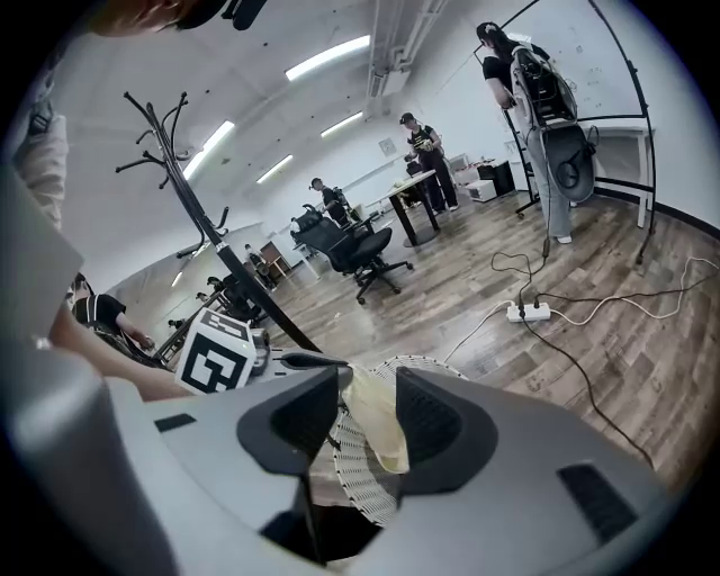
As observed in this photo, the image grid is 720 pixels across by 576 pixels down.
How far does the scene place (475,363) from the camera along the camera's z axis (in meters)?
0.674

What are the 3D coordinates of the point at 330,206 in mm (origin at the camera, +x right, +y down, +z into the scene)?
(-646, -1515, 2920)

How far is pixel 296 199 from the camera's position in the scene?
506.5 cm

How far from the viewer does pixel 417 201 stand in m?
3.976

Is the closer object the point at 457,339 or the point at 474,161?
the point at 457,339

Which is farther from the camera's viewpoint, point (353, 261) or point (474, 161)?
point (474, 161)

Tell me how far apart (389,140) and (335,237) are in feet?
16.673

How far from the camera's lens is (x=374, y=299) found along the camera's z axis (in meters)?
1.594

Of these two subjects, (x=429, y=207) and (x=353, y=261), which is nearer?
(x=353, y=261)

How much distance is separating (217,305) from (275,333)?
2300mm

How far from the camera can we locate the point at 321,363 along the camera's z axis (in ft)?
0.718

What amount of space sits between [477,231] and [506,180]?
1303 millimetres

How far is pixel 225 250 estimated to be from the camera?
453 millimetres

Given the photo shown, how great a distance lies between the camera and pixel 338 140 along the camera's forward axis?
4.236 metres

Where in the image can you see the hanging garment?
[377,419]

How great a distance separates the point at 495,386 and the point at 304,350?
0.778 m

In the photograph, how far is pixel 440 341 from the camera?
881 mm

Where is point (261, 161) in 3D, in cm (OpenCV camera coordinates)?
(-287.5, -352.7, 362.0)
